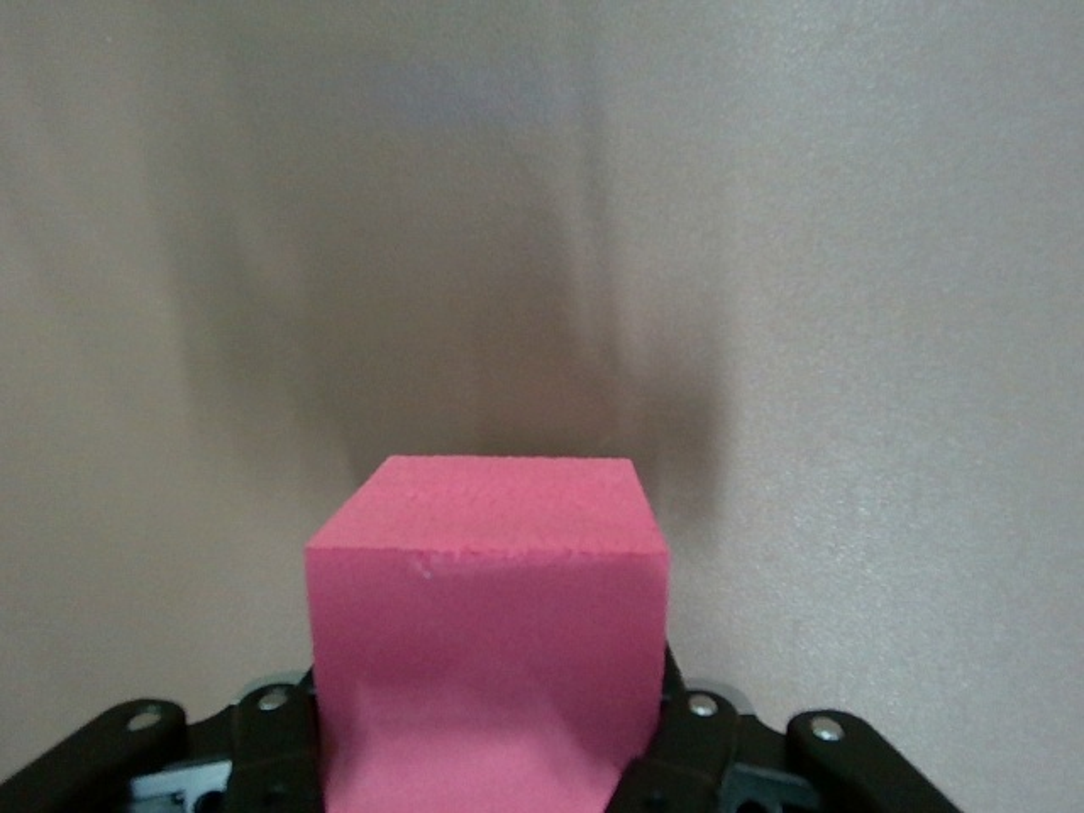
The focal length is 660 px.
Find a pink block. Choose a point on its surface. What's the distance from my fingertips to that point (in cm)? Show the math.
Where the fingertips would meet: pixel (506, 662), depth ~ 16.4 cm
Pink block: pixel (486, 591), depth ~ 10.6 cm
Ahead = object depth - fingertip depth = 10.6 - 16.4 = -5.8 cm
Right of the fingertips ~ 0.1 cm
Down from the fingertips ~ -3.3 cm
Distance = sqrt(ahead**2 + right**2 + down**2) = sqrt((-5.8)**2 + 0.1**2 + (-3.3)**2) = 6.7 cm
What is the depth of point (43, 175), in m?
0.18
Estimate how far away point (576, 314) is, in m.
0.16
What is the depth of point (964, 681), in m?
0.17
